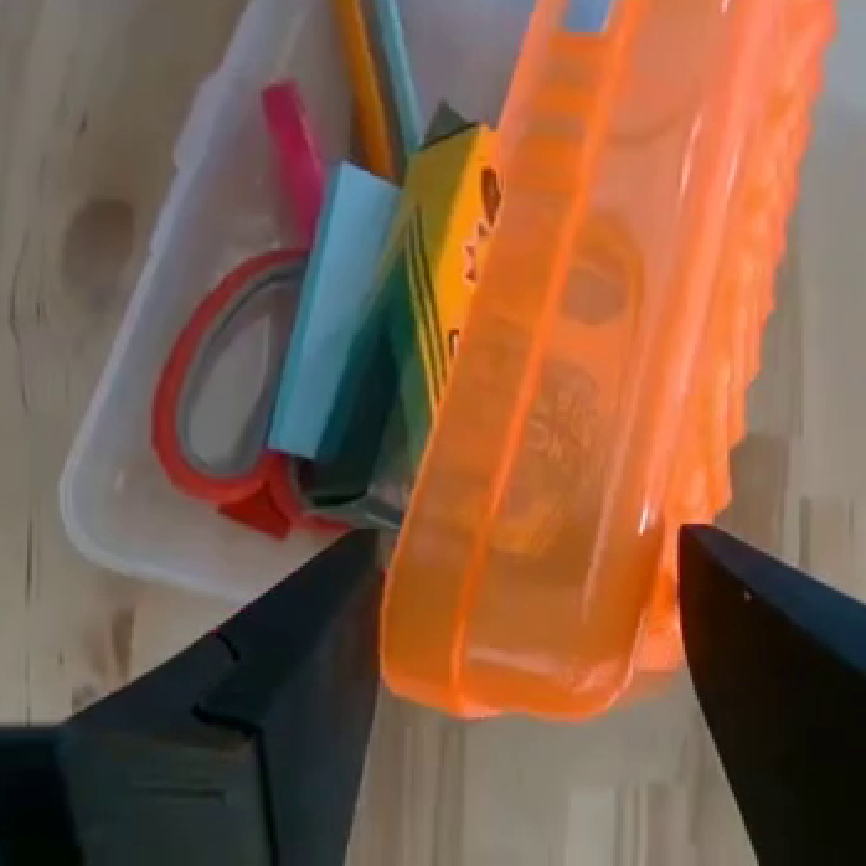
How far ahead of the fingertips is the red-handled scissors @ 214,380, measured along the gripper's pointing direction, in inches? Estimated 4.7 inches.
How much should the end effector move right or left, up or down, and forward or back to get to the orange lid @ 611,321, in inches? Head 0.3 inches to the right, 1.3 inches up and 0.1 inches forward.
For alignment with the red-handled scissors @ 214,380, what lateral step should the arm take, in inches? Just about 3.2 inches to the left.
